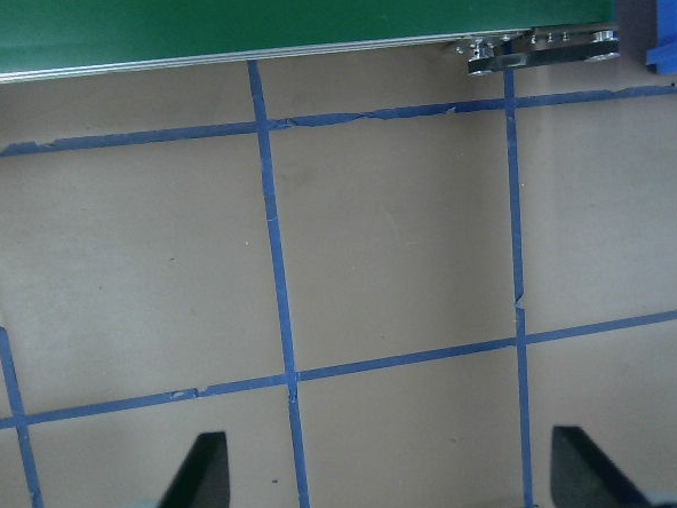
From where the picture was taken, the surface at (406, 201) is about 50.6 cm away.
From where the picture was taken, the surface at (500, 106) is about 50.5 cm away.
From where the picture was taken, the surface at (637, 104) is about 52.6 cm away.
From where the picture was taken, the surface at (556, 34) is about 43.4 cm away.
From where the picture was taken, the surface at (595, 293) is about 55.0 cm away.
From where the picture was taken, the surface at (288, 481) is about 52.9 cm away.
